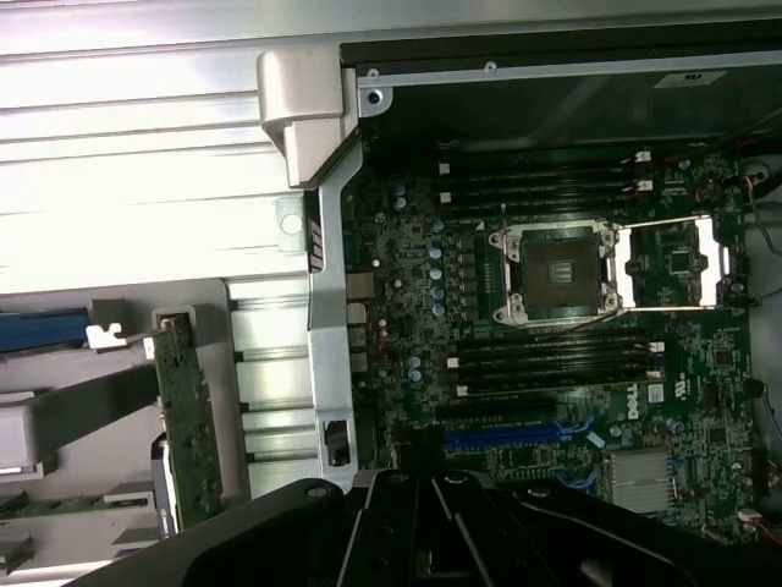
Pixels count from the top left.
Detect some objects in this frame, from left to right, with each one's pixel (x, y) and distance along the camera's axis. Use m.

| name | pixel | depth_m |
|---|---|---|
| blue plastic part | [18, 332] | 0.261 |
| blue plastic part | [557, 431] | 0.350 |
| green computer motherboard | [579, 319] | 0.353 |
| blue plastic part | [584, 483] | 0.353 |
| silver heatsink | [642, 483] | 0.354 |

